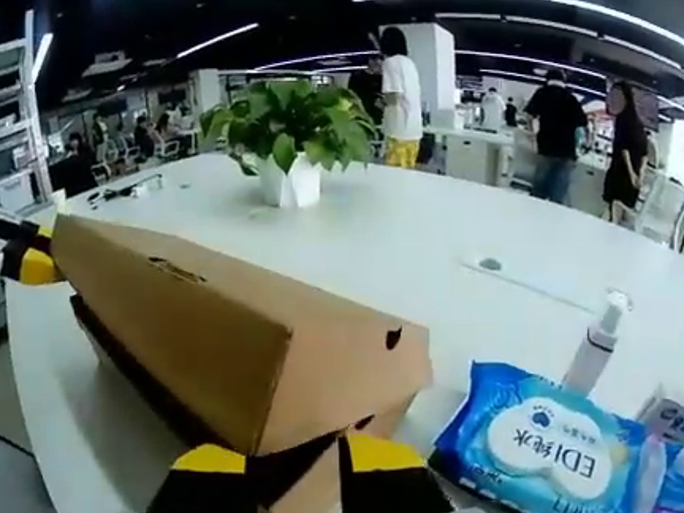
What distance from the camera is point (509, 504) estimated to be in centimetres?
15.5

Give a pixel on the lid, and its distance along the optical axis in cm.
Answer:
[220,314], 9.7 cm

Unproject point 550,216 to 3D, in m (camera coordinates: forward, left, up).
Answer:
(0.749, -0.548, 0.118)

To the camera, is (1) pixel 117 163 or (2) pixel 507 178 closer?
(2) pixel 507 178

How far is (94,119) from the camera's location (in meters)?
4.592

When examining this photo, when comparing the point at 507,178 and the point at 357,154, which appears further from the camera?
the point at 507,178

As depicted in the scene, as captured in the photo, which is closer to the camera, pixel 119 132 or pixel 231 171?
pixel 231 171

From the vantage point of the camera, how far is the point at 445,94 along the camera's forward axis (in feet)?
16.341

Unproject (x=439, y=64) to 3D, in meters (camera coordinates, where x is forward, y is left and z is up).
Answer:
(4.660, -1.673, 3.161)

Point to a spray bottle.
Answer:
(602, 336)

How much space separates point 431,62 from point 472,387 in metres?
5.663

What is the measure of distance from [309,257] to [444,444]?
1.204ft

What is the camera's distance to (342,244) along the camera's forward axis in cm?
55.6

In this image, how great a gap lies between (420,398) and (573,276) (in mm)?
397

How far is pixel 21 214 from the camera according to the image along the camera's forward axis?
49.98 inches

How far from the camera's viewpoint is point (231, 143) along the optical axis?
2.129ft

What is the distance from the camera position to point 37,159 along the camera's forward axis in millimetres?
1311

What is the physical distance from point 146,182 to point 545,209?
4.151ft

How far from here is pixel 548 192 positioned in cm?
236.4
